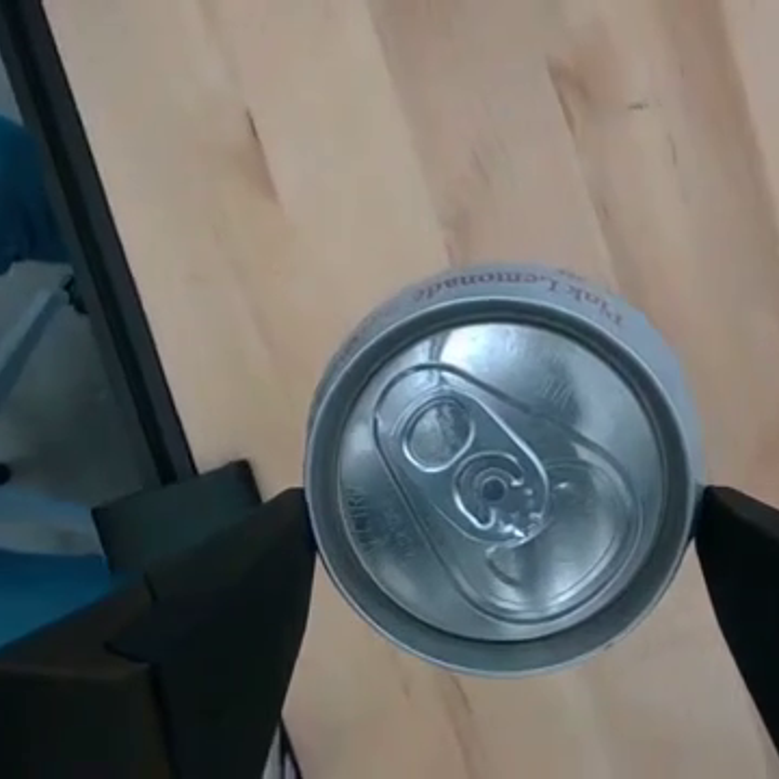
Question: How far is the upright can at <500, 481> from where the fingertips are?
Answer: 0.013 meters from the fingertips.

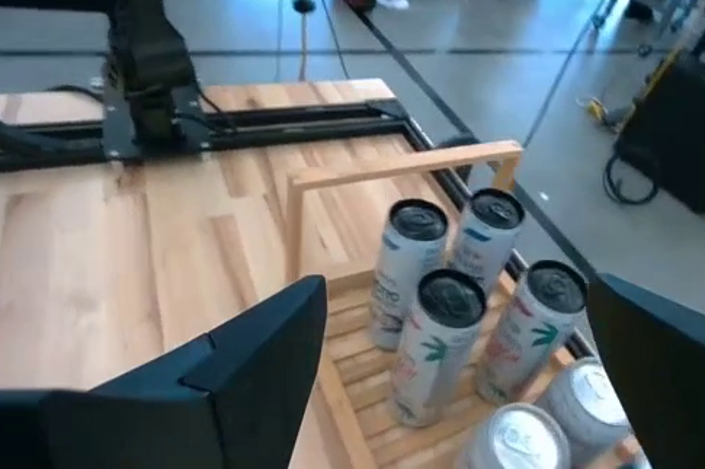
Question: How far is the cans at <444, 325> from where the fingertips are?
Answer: 0.233 meters from the fingertips.

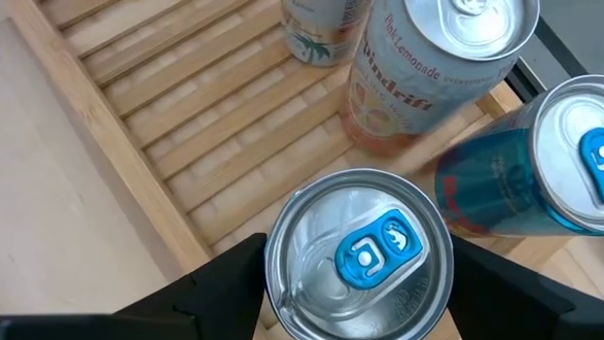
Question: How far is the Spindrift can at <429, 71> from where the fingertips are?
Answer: 0.075 meters from the fingertips.

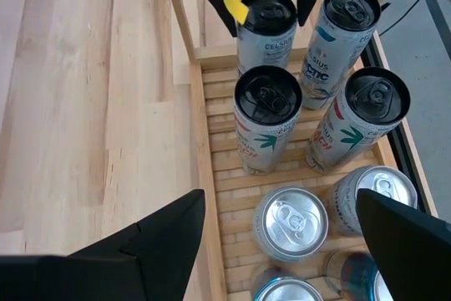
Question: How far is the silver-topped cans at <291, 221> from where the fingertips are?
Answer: 0.123 meters from the fingertips.

